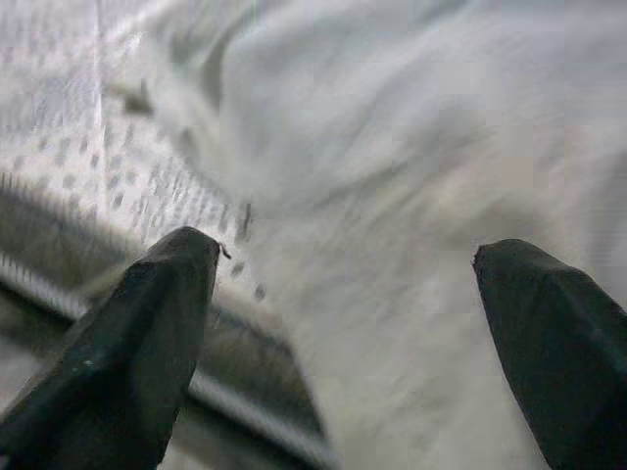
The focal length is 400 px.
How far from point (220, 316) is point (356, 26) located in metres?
0.158

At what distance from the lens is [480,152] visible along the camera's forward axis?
0.358ft

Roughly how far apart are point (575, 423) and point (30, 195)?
1.005ft

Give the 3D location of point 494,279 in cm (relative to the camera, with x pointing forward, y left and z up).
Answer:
(9.3, -4.2, -1.2)

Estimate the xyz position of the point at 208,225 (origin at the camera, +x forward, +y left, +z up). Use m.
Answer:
(0.252, 0.067, 0.002)

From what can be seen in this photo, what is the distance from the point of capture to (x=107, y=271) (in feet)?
0.789

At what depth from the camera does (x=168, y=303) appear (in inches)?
2.73

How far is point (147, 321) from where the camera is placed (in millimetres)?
63

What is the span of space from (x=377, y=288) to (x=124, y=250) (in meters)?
0.175

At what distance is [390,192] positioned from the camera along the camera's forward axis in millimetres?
126

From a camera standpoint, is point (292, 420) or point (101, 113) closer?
point (292, 420)

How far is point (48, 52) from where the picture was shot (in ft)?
1.163

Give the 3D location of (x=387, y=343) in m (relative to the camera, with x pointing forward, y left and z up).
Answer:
(0.122, -0.022, -0.035)

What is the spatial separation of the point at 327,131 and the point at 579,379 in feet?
0.360

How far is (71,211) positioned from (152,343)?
0.232m

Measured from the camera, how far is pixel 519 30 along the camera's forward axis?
118mm

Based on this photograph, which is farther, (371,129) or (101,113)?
(101,113)

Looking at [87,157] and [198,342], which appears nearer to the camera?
[198,342]

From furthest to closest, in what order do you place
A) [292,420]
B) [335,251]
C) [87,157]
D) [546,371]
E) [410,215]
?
[87,157] → [292,420] → [335,251] → [410,215] → [546,371]

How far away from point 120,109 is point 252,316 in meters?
0.208

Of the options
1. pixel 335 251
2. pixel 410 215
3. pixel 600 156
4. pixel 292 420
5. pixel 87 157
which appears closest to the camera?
pixel 600 156

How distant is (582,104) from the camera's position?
10.3cm

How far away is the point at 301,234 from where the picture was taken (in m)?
0.157
